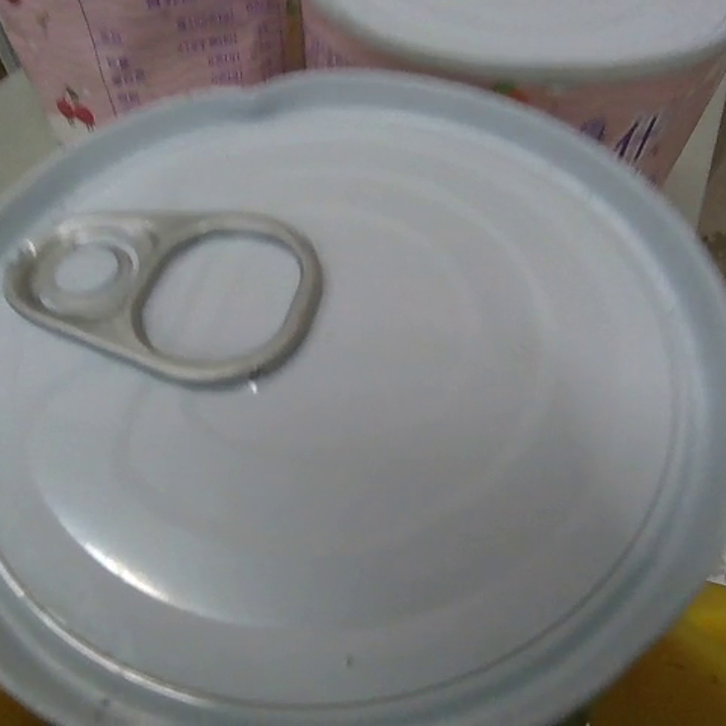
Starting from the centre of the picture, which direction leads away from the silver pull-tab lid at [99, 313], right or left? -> right
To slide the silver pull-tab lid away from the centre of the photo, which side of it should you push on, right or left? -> right
